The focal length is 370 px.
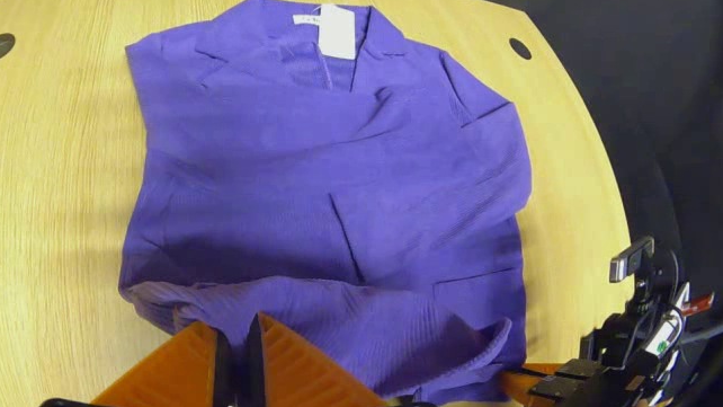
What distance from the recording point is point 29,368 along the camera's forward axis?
0.197 metres

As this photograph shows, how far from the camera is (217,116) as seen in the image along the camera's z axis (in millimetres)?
332

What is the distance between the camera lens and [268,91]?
1.194 feet

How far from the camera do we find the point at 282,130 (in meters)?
0.353

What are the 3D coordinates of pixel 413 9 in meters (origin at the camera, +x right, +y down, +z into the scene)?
(0.113, -0.350, 0.518)

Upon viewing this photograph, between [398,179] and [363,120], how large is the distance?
0.282 feet

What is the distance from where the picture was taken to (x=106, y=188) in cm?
27.5

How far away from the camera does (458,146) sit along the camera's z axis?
16.57 inches

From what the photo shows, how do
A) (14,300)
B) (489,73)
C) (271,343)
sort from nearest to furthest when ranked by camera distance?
1. (271,343)
2. (14,300)
3. (489,73)

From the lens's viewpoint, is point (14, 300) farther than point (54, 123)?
No

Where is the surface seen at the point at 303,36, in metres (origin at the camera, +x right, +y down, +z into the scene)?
(-0.061, -0.241, 0.414)

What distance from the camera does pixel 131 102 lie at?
1.009 feet

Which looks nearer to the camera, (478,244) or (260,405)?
(260,405)

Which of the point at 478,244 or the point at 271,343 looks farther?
the point at 478,244

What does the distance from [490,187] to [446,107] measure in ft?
0.415

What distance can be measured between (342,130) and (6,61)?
1.476ft

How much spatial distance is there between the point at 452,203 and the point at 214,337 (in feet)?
1.033

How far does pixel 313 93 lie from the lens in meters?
0.385

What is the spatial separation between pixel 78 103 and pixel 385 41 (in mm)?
402

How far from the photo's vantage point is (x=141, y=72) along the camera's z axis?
0.309 m

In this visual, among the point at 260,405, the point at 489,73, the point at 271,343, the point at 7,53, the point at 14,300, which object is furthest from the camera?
the point at 489,73

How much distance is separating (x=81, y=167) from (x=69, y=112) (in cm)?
8.2

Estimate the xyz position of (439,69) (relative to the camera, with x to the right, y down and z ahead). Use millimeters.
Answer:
(122, -205, 472)
